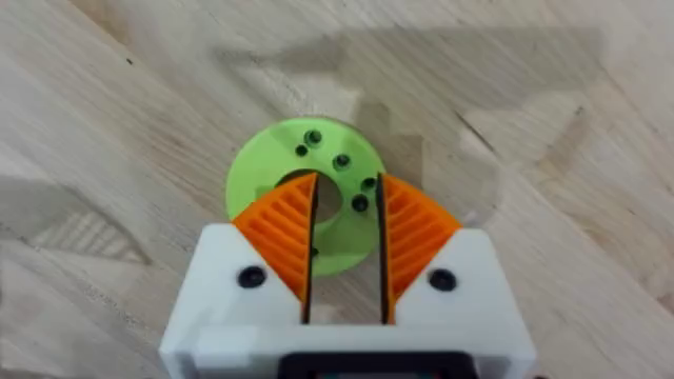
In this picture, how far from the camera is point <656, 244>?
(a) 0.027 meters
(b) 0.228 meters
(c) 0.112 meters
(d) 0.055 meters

b

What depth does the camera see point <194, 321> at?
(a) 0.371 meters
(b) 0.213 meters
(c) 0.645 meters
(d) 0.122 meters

d

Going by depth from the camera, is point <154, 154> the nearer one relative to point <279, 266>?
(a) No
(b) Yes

a

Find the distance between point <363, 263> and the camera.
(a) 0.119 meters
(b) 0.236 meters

b

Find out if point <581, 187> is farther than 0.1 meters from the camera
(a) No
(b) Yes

b

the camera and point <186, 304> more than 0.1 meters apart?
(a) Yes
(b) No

a

